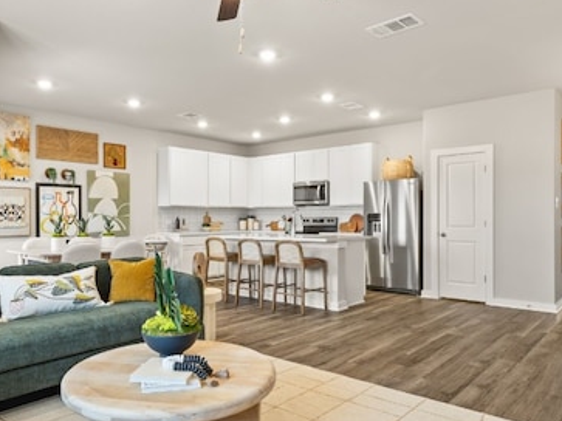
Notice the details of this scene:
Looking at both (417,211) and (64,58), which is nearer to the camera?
(64,58)

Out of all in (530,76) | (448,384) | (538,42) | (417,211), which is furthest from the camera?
(417,211)

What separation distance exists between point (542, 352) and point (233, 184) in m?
5.93

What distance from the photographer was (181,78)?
496cm

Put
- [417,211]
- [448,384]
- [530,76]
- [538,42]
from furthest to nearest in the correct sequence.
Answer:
[417,211]
[530,76]
[538,42]
[448,384]

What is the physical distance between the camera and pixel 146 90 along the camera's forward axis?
5.37m

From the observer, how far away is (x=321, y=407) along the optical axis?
2.69m

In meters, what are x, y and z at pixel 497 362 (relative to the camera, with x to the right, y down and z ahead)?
(1.66, 1.18, 3.65)

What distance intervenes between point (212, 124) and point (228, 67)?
2799mm

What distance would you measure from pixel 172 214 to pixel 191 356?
20.1 feet

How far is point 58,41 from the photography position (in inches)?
152

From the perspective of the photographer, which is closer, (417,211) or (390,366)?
(390,366)

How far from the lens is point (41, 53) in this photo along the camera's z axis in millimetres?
4131

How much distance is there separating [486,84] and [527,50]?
105 cm

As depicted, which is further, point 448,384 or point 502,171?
point 502,171

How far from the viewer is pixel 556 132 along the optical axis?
572cm

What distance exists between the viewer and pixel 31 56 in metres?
4.20

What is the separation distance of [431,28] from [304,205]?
478 centimetres

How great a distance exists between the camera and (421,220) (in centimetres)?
687

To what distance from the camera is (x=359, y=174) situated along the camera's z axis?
303 inches

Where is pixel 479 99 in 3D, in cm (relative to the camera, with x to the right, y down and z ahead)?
(249, -140, 611)

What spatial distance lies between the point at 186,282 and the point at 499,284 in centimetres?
434

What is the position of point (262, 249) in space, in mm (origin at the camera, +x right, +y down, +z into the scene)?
(-265, 523, 5966)
